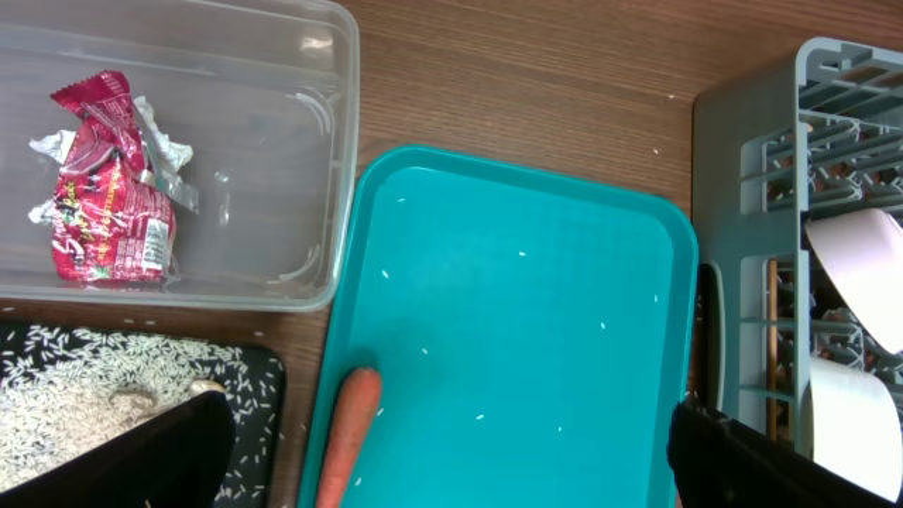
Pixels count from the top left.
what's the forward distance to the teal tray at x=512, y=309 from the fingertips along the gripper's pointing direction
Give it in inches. The teal tray at x=512, y=309: 10.0 inches.
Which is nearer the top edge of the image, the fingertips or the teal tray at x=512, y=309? The teal tray at x=512, y=309 is nearer the top of the image than the fingertips.
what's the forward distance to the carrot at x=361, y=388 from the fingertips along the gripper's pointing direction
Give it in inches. The carrot at x=361, y=388: 7.2 inches.
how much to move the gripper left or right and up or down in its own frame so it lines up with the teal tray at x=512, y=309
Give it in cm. It's 5.0 centimetres right and 13.7 centimetres down in the gripper's frame.
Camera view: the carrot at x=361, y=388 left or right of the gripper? Left, I think.
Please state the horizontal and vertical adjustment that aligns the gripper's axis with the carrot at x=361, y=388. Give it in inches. The in-plane displacement from the gripper axis to the carrot at x=361, y=388 amounts to 2.6 inches left and 6.3 inches down.
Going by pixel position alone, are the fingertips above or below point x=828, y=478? The fingertips appear above point x=828, y=478 in the 2D image.
